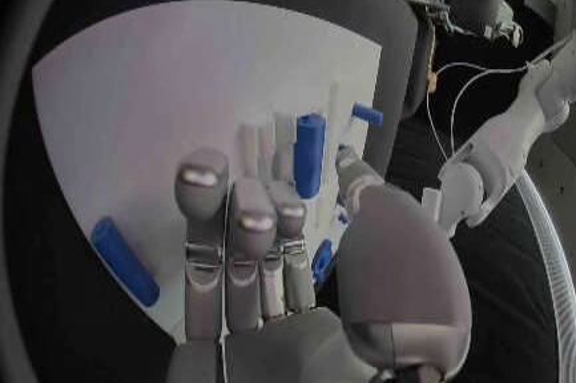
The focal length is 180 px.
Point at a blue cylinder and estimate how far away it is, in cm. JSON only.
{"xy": [311, 128], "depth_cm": 13.2}
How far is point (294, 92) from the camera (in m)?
0.139
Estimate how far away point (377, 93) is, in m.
0.318
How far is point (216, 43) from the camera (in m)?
0.074
